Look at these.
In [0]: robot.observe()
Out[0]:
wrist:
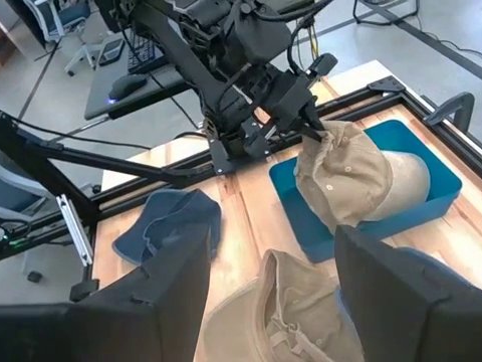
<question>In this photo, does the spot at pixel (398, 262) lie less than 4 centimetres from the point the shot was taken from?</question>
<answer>No.</answer>
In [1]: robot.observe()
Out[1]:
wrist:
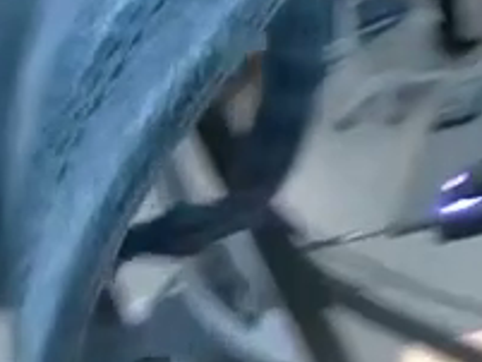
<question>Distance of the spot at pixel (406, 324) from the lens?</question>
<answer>About 73.0 centimetres.</answer>
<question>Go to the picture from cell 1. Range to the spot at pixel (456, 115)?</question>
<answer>About 137.8 centimetres.</answer>
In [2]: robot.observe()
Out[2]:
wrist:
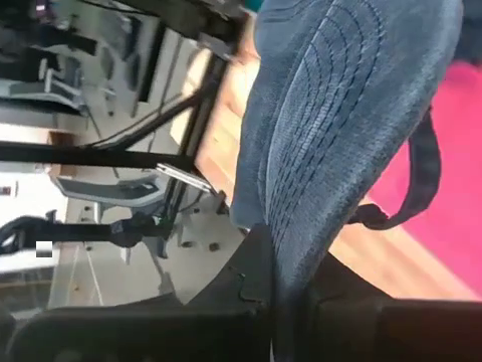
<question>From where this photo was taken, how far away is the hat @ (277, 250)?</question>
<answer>About 8.7 centimetres.</answer>
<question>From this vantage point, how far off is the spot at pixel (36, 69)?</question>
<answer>About 425.8 centimetres.</answer>
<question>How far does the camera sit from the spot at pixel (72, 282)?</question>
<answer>About 557.1 centimetres.</answer>
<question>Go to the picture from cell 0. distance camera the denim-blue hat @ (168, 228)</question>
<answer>About 63.4 centimetres.</answer>
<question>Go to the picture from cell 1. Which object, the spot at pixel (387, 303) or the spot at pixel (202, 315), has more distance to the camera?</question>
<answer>The spot at pixel (202, 315).</answer>
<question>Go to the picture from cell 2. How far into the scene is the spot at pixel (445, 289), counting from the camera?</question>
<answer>About 42.1 centimetres.</answer>
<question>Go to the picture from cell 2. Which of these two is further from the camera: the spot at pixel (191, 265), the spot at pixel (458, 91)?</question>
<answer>The spot at pixel (191, 265).</answer>
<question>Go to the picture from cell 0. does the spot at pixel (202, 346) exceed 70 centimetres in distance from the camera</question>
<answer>No.</answer>
